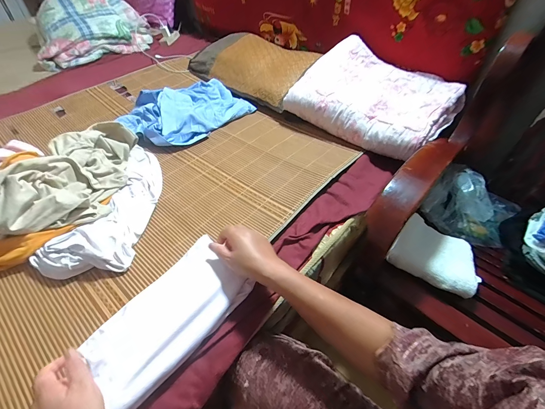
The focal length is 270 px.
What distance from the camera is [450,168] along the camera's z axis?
79.5cm

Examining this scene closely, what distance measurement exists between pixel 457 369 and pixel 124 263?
0.548 m

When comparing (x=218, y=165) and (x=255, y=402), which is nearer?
(x=255, y=402)

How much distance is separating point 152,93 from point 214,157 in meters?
0.357

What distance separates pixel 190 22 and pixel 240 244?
1.686m

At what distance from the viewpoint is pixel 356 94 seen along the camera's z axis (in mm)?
797

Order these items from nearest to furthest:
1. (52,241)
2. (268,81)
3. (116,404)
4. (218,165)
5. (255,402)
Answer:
1. (116,404)
2. (255,402)
3. (52,241)
4. (218,165)
5. (268,81)

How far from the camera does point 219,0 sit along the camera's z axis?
50.40 inches

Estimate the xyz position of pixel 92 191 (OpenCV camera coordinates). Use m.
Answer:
(-0.438, -0.031, 0.663)

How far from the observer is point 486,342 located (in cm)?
56.9

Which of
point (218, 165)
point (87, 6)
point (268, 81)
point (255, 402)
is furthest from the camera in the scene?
point (87, 6)

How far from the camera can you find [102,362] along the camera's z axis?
1.277 ft

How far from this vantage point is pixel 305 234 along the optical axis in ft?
1.948

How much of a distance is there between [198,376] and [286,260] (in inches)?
10.10

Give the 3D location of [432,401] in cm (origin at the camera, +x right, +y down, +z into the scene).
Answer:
(18.0, 22.2, 30.7)

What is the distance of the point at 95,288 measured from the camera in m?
0.510

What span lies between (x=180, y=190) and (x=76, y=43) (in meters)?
1.017

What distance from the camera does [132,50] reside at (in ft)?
4.383

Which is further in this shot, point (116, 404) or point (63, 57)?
point (63, 57)

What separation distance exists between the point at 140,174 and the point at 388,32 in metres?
0.898

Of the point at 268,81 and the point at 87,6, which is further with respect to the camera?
the point at 87,6

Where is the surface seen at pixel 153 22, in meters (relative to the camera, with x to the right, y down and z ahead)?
(-0.641, -0.985, 1.475)

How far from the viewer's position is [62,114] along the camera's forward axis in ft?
3.111
